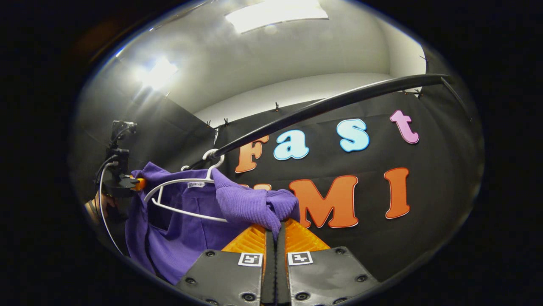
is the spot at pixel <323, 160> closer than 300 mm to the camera No
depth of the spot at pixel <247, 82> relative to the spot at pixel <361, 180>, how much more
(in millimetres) 1167 mm
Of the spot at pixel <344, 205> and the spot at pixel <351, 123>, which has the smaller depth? The spot at pixel <344, 205>
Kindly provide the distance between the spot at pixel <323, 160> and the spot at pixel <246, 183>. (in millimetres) 535 mm
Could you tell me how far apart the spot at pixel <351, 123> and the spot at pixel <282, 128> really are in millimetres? 808 mm
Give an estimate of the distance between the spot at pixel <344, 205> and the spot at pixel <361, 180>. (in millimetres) 180 mm
